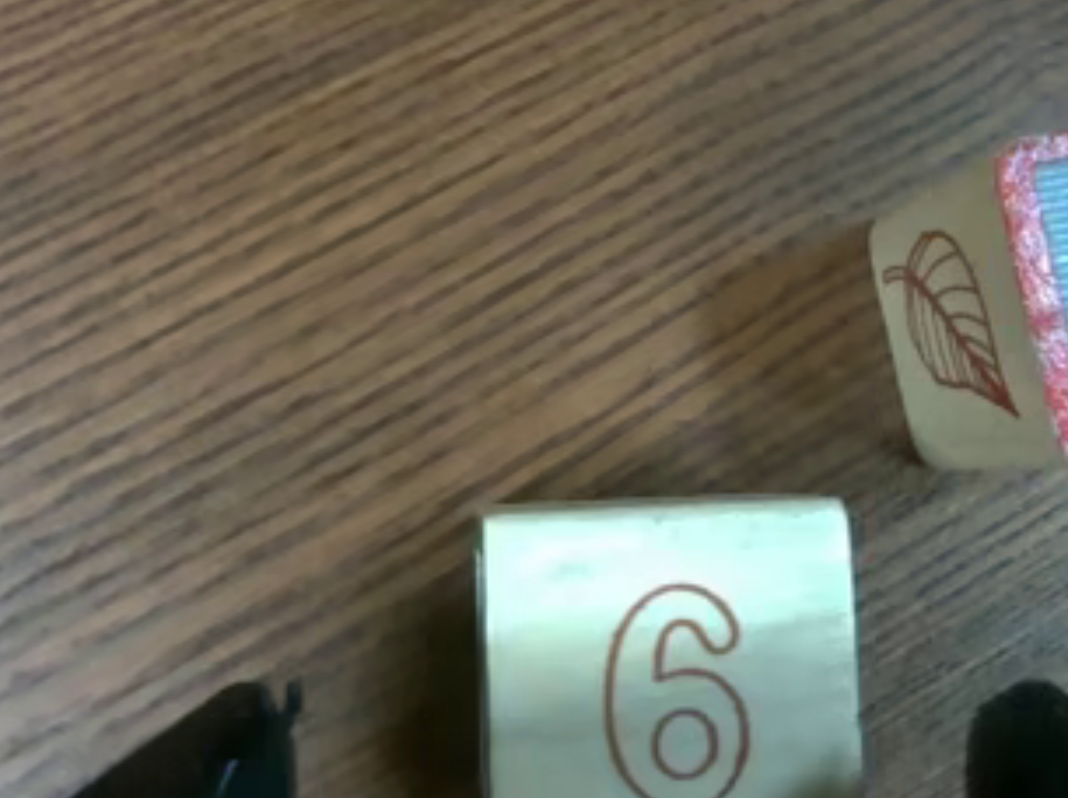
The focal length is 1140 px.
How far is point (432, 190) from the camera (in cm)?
12.3
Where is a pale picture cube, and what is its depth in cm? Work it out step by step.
Position in the image: (670, 687)
Endpoints: (485, 703), (856, 689)
Apparent size = sqrt((856 - 485)**2 + (703 - 689)**2) = 371 px
True size ~ 3.0 cm
Distance = focal length * true size / apparent size = 1140 * 3.0 / 371 = 9.2 cm
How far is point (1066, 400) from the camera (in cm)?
10.0
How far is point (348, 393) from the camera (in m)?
0.119
